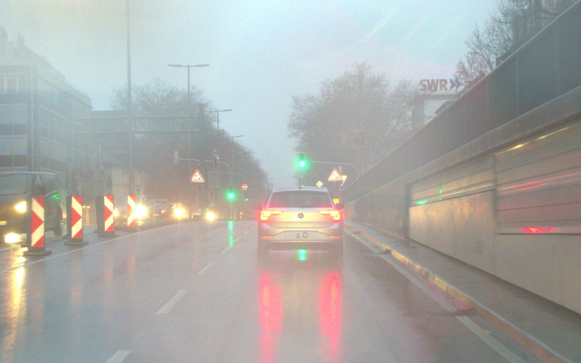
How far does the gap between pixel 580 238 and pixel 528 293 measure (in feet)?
10.3

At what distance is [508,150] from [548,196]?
75.1 inches

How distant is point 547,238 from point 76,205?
56.2 ft

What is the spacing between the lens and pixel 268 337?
22.7m

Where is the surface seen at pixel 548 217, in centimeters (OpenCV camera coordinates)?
(282, 39, 1320)

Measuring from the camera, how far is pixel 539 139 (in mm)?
13071

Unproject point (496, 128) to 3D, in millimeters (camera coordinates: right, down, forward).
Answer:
(3115, -793, 18329)

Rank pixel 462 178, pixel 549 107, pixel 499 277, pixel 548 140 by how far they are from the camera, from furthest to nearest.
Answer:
pixel 462 178, pixel 499 277, pixel 549 107, pixel 548 140

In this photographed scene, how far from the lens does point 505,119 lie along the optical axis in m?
17.6

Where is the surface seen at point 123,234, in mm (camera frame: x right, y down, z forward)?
(-4749, 1485, 34358)

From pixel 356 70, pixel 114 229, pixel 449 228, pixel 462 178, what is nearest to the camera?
pixel 462 178

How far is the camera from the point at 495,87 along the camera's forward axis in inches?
733

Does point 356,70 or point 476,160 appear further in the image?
point 356,70

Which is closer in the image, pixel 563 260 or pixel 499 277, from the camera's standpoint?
pixel 563 260

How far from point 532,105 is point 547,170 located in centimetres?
226

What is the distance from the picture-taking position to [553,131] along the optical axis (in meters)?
12.5

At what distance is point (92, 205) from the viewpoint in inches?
1145

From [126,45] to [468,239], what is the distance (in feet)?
40.4

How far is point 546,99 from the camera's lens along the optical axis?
14.4 metres

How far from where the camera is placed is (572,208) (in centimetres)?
1223

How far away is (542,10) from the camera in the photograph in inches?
1599

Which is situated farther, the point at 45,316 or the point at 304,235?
the point at 45,316

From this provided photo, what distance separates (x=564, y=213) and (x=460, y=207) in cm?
765
